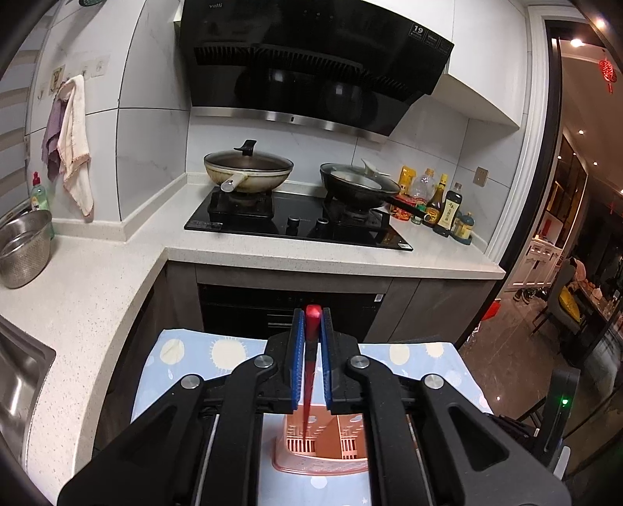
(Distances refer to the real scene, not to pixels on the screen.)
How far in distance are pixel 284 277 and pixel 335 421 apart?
1.520 feet

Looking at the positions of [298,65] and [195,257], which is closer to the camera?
[195,257]

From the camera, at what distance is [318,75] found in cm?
72.8

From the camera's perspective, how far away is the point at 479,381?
1181 millimetres

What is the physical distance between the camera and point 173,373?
321 millimetres

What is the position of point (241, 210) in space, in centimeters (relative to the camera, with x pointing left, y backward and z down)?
(23.7, -78.2, -14.3)

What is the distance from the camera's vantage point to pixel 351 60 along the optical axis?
58.7 cm

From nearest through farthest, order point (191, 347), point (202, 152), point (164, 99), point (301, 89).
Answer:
point (191, 347) < point (164, 99) < point (301, 89) < point (202, 152)

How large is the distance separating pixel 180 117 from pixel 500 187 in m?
1.472

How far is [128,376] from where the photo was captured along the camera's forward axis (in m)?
0.305

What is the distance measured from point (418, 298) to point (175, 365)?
31.17 inches

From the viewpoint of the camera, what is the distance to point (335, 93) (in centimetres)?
79.6

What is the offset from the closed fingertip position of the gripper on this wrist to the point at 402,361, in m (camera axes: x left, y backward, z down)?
(-0.190, -0.311, 0.195)

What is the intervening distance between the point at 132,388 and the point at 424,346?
628mm

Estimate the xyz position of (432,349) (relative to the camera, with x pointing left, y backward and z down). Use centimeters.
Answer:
(-28.3, -47.6, 22.8)

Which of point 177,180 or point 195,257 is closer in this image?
point 195,257

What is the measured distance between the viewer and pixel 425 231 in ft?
3.413

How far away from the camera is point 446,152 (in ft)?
3.691

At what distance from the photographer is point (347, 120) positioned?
91.1 centimetres

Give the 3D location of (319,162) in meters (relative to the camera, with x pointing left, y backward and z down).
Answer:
(-0.037, -1.075, -0.426)

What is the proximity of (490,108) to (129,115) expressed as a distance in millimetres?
1312

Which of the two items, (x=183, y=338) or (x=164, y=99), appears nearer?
(x=183, y=338)

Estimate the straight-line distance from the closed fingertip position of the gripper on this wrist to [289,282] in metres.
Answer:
0.546

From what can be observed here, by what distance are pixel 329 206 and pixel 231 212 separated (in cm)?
39.6

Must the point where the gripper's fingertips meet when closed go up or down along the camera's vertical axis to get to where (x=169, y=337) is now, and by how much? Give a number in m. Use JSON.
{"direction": "down", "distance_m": 0.125}

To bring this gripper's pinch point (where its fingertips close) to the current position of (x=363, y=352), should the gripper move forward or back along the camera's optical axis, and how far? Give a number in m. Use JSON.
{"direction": "forward", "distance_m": 0.307}

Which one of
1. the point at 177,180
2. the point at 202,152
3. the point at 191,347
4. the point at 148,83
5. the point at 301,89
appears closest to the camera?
the point at 191,347
